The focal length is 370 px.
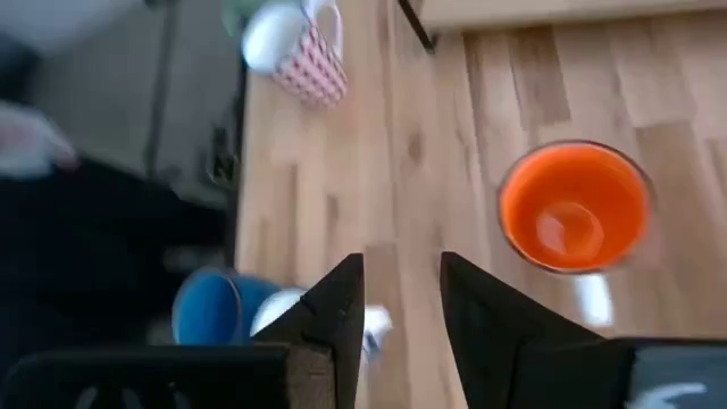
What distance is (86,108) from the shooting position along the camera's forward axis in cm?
253.9

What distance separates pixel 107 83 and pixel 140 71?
365 millimetres

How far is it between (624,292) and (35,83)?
164.45 inches

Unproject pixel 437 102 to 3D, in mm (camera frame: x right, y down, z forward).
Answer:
(74, -113, 405)

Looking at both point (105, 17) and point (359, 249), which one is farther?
point (105, 17)

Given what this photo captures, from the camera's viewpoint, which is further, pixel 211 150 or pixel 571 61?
pixel 211 150

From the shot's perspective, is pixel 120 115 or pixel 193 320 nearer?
pixel 193 320

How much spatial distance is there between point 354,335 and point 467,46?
402 mm

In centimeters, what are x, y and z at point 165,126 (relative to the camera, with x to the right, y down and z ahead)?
(-116.6, -44.7, 207.5)

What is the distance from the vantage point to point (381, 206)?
1.329ft

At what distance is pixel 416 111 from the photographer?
0.415 meters

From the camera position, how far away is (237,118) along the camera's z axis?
541 mm

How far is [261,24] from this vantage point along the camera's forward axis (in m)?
0.404

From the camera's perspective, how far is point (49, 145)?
0.984 metres

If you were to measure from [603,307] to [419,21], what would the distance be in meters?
0.322

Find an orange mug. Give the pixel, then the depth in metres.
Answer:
(574, 205), 0.304 metres

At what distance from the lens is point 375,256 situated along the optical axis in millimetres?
393

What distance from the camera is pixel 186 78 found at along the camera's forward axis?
2.088 m
